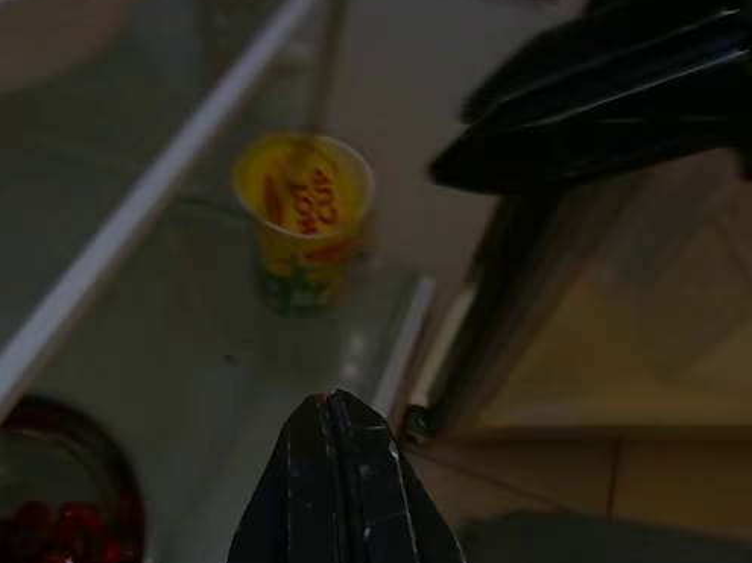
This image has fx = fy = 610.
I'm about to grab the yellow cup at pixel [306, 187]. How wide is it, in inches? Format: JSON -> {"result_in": 2.7}
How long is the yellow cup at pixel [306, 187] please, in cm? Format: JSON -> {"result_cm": 11.4}
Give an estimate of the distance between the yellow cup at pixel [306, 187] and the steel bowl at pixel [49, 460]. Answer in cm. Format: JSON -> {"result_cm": 21.2}
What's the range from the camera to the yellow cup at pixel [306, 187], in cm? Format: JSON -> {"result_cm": 36.4}
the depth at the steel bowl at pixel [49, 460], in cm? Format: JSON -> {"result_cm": 32.0}
